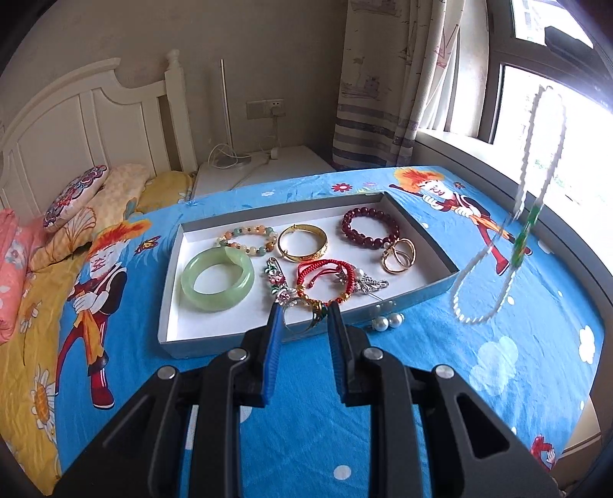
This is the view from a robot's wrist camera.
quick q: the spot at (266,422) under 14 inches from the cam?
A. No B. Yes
B

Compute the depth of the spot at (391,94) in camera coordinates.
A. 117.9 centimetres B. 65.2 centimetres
B

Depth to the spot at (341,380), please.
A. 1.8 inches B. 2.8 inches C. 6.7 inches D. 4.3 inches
B

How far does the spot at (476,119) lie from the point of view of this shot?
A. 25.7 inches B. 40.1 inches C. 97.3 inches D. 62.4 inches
A

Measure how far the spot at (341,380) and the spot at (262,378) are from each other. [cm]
2.7 centimetres

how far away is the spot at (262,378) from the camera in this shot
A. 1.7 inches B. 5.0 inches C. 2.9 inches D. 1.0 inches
C

